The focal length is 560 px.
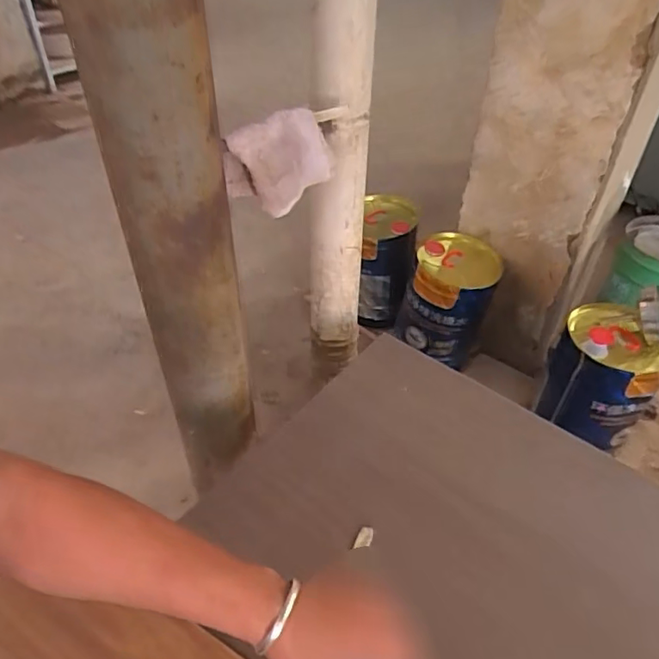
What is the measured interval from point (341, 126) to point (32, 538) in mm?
751

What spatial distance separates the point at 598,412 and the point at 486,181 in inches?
27.23

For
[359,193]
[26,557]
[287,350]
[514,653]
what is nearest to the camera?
[26,557]

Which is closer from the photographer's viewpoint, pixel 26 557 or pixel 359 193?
pixel 26 557

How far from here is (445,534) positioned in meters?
0.816

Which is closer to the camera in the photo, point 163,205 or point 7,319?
point 163,205

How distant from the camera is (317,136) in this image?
88.5cm

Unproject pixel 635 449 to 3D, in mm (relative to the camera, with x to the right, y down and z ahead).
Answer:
(892, 350, 1621)

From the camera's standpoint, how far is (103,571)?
1.473 ft

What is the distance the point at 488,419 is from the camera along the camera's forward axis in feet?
3.166

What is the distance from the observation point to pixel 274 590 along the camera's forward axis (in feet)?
1.521

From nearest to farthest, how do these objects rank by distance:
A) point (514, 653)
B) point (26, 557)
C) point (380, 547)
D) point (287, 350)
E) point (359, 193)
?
point (26, 557) < point (514, 653) < point (380, 547) < point (359, 193) < point (287, 350)

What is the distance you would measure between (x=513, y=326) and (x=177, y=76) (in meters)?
1.387

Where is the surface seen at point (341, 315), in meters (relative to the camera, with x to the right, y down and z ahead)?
(0.025, -0.031, 1.208)

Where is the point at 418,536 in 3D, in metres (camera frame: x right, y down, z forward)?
(0.130, 0.302, 0.810)

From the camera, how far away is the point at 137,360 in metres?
1.802

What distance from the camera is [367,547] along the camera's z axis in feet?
2.660

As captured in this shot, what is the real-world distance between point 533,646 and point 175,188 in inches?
30.17

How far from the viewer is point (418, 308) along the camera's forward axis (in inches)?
66.46

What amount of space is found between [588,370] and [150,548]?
3.999 ft

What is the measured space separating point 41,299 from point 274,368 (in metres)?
0.897

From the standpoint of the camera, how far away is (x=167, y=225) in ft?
2.500

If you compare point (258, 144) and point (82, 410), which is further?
point (82, 410)
